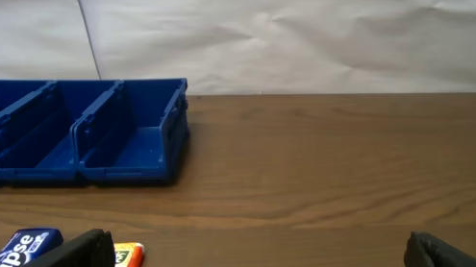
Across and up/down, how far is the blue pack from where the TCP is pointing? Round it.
left 21 cm, then down 14 cm
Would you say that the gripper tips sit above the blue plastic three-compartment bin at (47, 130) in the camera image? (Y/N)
N
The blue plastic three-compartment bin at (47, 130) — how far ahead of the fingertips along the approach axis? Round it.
30 cm
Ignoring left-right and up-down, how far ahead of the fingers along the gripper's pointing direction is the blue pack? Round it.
12 cm
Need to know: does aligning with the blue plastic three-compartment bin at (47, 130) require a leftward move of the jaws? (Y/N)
Y
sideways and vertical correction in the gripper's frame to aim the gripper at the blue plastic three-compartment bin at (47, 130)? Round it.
left 30 cm, then down 12 cm
